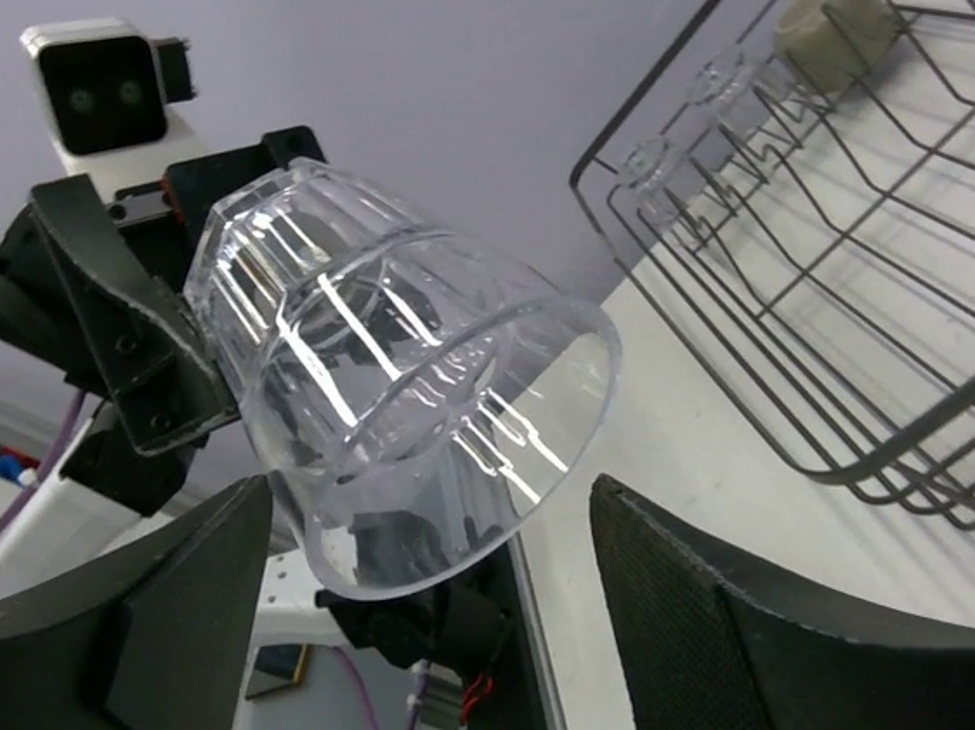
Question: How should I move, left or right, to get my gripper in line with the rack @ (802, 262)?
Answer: Right.

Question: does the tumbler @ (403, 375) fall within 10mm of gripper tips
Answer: nope

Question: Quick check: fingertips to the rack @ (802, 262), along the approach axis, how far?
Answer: Approx. 0.283m.

